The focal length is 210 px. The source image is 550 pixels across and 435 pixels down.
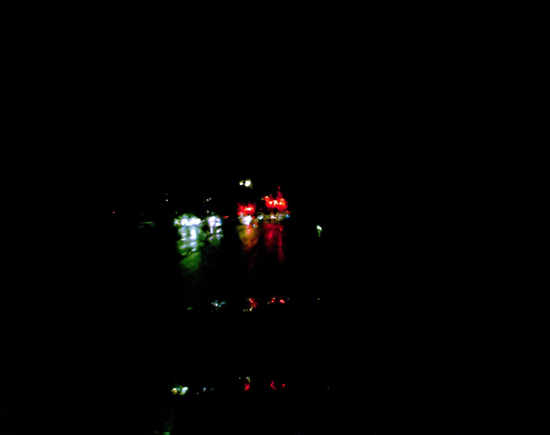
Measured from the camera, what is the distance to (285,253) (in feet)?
29.1

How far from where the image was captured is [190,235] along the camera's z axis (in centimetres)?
1693

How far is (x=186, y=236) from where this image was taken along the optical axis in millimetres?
16067

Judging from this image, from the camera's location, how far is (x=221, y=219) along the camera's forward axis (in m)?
28.9

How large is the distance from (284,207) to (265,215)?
40.0ft

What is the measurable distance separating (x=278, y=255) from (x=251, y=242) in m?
4.87

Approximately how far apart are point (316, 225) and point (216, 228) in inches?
726

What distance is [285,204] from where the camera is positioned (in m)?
69.2

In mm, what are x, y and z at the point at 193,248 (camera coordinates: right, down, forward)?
(-4217, 1582, 10198)

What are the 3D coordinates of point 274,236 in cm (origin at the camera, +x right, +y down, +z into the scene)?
(-35, 160, 1641)

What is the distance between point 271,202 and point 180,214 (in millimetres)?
28558

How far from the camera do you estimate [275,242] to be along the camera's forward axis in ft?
41.3

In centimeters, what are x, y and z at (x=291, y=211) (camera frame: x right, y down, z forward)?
(426, -172, 6925)

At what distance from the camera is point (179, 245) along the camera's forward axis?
11356 millimetres

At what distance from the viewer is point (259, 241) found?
13185 mm

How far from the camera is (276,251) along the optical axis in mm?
9339
